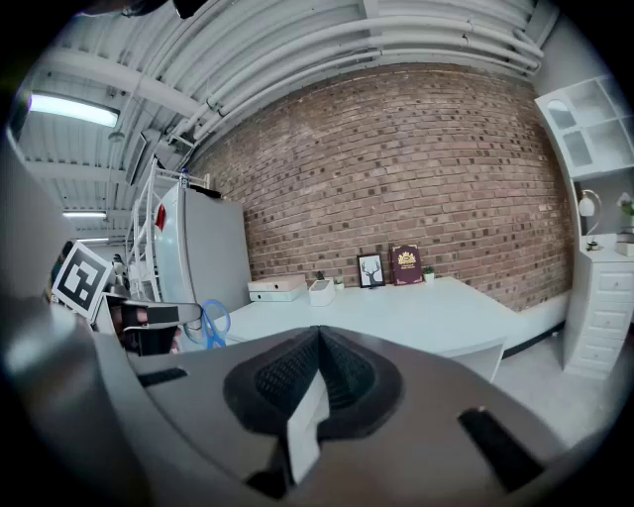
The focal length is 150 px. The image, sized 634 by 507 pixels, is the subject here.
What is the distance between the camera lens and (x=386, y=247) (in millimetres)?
875

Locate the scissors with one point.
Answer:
(213, 323)

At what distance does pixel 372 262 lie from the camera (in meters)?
0.890

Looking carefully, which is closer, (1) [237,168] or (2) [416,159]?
(2) [416,159]

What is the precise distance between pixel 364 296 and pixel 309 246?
20.11 inches

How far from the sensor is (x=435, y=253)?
774 mm

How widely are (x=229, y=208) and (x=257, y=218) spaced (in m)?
0.244

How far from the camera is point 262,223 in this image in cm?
118.9

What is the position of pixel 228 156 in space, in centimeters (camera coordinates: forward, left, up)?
(133.8, 100.0, 107.0)

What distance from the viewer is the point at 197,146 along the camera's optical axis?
158.9 cm

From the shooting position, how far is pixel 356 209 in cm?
92.5

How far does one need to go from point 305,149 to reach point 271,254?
879mm

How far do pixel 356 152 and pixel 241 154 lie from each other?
1.149 meters

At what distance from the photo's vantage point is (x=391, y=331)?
0.399 meters

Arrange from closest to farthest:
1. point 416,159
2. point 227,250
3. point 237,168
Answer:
point 416,159
point 227,250
point 237,168

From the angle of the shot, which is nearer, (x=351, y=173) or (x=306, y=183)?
(x=351, y=173)

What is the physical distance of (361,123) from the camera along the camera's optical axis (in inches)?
33.90

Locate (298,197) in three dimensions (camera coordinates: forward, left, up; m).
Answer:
(1.058, 0.148, 0.413)
